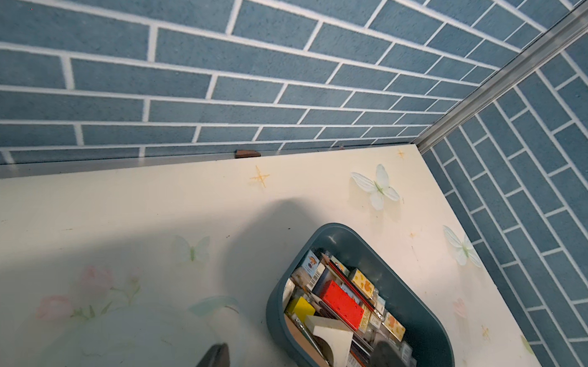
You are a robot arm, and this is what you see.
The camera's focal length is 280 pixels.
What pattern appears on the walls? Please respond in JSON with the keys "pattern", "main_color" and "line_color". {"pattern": "brick", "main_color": "blue", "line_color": "white"}
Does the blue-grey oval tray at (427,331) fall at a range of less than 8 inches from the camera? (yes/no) no
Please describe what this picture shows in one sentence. A dark blue-grey container holding an assortment of small items, including a red one and a yellow one, rests on a pale surface decorated with flowers and butterflies, with blue brick-patterned walls behind it.
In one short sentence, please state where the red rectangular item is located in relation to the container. The red rectangular item is inside the container.
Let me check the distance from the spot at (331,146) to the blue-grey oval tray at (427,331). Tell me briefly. Around 13.2 inches.
